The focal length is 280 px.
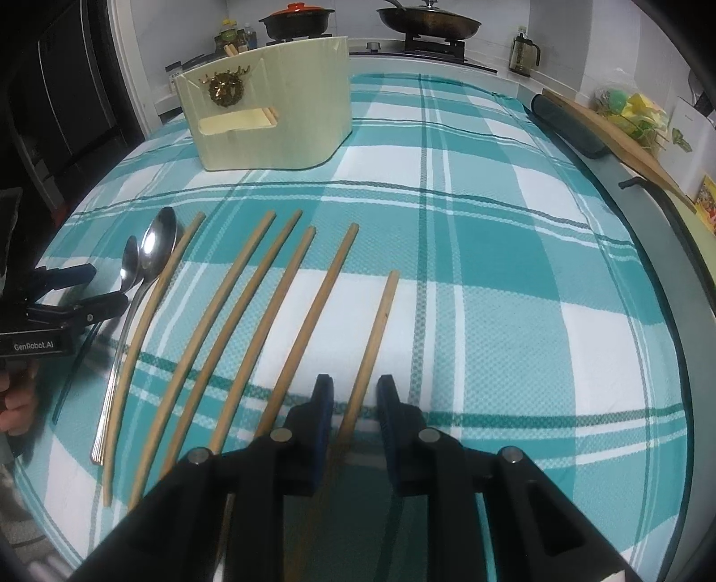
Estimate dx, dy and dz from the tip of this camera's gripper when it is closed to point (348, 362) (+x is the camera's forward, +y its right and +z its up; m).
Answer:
(0.002, -0.003, 0.011)

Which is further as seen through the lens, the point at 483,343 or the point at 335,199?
the point at 335,199

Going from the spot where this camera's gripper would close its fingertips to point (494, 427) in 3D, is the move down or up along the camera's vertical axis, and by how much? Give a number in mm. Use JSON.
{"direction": "down", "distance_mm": 19}

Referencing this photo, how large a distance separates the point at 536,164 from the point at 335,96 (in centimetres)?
23.8

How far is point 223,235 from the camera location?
185 millimetres

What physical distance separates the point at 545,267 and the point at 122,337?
0.984 ft

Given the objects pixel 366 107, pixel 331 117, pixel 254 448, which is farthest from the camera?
pixel 366 107

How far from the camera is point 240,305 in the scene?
0.148 metres

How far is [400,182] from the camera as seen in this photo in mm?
209

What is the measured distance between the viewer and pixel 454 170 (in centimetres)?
22.0

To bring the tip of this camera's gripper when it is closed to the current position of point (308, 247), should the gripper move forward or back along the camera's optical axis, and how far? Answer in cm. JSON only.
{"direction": "forward", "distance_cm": 4.3}

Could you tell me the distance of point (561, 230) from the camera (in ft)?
0.585

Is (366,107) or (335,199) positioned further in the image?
(366,107)

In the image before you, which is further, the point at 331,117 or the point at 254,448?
the point at 331,117

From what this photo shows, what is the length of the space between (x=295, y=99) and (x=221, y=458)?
0.777ft

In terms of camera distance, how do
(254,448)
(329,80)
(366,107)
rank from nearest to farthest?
(254,448) → (329,80) → (366,107)

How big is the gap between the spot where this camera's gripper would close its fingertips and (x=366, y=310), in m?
0.040

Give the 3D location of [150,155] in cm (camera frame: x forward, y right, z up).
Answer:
(32.7, -35.8, 27.2)

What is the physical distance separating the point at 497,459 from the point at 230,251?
0.190m

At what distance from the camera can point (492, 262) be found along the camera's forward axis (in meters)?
0.161

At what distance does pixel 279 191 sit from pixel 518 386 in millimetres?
220

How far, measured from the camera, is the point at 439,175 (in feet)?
0.705

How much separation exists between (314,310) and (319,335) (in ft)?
0.050

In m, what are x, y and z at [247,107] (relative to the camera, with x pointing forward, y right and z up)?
(0.176, -0.092, 0.174)

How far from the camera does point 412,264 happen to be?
162 mm

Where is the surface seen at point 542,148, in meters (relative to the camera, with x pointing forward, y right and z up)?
(0.273, 0.270, 0.231)

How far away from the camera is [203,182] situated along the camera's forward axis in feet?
0.768
